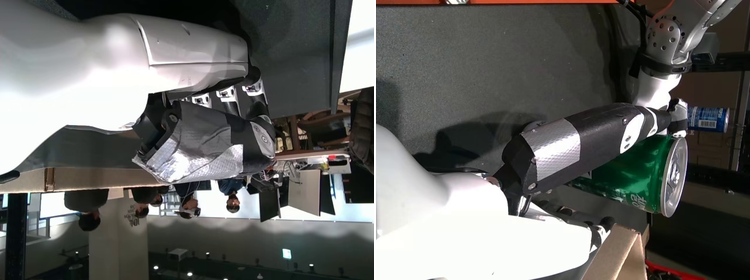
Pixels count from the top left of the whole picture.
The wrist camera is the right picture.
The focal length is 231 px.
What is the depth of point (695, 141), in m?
1.823
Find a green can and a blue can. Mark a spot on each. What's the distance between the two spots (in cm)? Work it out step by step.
Green can: pixel (639, 178), depth ~ 15.0 cm
Blue can: pixel (706, 118), depth ~ 46.5 cm
Offset across the image ~ 25.0 cm
Depth offset = 46.5 - 15.0 = 31.5 cm
Total distance = sqrt(offset across the image**2 + depth offset**2) = sqrt(25.0**2 + 31.5**2) = 40.2 cm
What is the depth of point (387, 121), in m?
0.132
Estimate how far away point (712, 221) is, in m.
2.456
